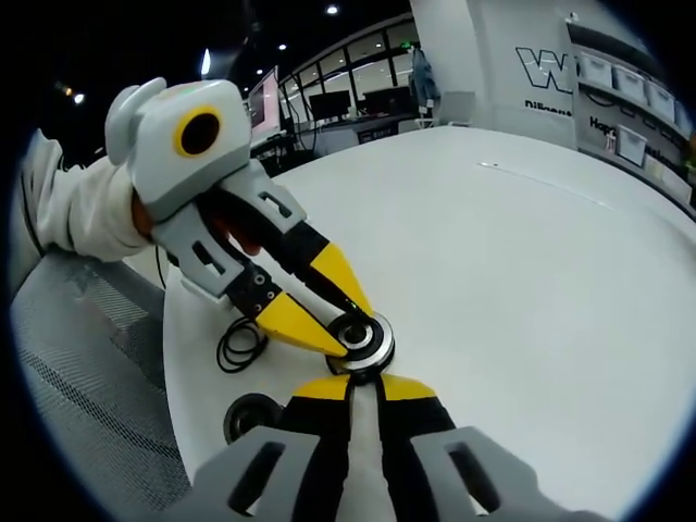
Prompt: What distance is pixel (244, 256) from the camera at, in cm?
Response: about 11 cm

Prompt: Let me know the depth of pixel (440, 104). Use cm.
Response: about 184 cm

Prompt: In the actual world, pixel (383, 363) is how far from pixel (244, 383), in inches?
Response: about 4 in

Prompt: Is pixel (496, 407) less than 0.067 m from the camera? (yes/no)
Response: no

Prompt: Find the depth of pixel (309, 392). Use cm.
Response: about 9 cm

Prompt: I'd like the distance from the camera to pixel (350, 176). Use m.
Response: about 0.42 m

